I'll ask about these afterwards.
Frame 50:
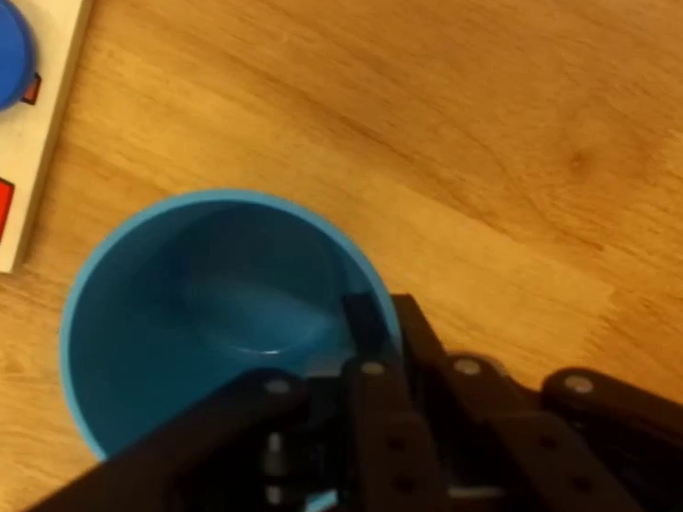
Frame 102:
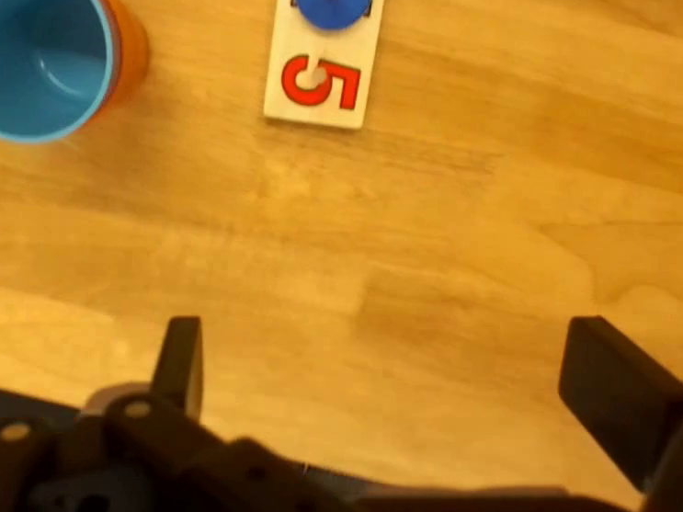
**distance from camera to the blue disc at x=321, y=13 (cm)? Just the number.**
34.2

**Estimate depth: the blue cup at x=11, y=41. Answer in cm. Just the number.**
33.2

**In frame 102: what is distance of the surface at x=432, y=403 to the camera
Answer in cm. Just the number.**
42.8

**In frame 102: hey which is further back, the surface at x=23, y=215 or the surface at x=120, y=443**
surface at x=23, y=215

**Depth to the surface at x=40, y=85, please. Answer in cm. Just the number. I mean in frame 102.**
35.1

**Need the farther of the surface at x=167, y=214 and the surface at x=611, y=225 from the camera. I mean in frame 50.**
surface at x=611, y=225

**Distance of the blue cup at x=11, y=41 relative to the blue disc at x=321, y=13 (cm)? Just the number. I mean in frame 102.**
15.9

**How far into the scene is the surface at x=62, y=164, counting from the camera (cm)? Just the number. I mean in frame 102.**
38.2

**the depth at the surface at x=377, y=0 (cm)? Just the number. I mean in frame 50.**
21.7

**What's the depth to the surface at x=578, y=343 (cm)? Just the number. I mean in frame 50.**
25.0

